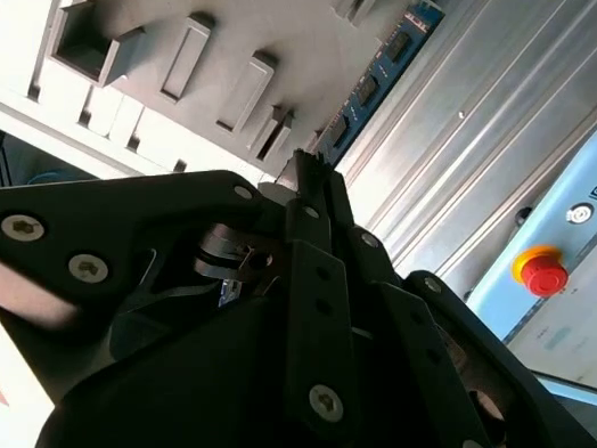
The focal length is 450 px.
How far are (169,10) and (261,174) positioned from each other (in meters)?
0.132

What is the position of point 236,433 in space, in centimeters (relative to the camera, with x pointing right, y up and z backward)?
(-0.9, -3.0, -6.3)

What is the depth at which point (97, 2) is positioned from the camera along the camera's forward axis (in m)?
0.282

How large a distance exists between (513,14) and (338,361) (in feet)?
0.965

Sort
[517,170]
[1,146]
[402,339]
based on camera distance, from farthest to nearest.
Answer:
1. [1,146]
2. [517,170]
3. [402,339]

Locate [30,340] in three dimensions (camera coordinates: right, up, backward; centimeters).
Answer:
(-4.3, -1.9, -7.0)

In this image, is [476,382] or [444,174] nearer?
[476,382]

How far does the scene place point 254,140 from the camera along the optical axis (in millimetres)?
326

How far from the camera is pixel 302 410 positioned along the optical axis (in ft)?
0.211

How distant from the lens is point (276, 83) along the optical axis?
308 mm

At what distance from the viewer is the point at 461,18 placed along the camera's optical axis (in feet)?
0.951

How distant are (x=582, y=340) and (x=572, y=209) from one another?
0.147 meters

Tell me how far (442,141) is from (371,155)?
52 millimetres

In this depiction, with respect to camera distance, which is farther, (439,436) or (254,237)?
(254,237)

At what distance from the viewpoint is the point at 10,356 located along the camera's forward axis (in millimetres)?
70

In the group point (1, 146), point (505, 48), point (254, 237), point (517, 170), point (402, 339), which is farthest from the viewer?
point (1, 146)

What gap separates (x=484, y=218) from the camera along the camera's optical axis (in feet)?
1.213

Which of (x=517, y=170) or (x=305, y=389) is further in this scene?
(x=517, y=170)

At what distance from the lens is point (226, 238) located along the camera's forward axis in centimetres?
11.2

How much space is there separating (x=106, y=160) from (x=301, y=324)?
1.049 feet

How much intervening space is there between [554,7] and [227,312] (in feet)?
1.012

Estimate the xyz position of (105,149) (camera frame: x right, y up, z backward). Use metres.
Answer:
(-0.151, 0.058, -0.345)

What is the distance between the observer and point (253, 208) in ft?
0.377
